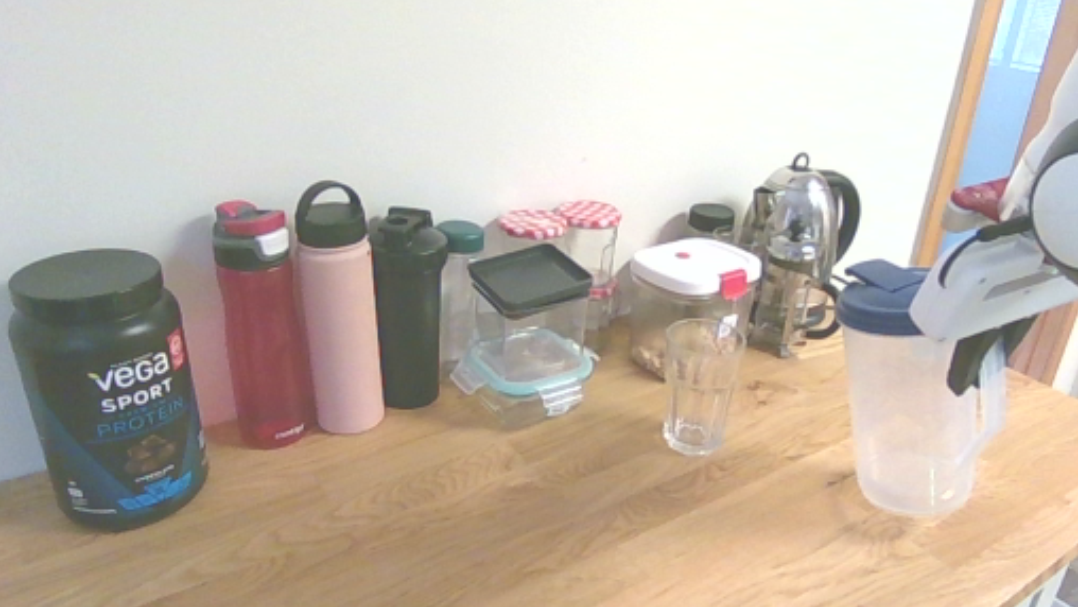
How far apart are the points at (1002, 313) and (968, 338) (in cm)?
6.0
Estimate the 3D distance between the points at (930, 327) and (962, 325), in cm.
2.4
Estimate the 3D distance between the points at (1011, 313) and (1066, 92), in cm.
16.6
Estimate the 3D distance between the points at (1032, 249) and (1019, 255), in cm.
1.1
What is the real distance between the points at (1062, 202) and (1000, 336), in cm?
22.7
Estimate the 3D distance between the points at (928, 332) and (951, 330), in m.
0.02
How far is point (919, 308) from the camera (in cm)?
60.3
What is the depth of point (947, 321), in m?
0.59
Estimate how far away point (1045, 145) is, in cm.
55.2
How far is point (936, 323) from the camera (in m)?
0.59
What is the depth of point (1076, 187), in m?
0.44
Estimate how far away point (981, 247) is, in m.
0.57
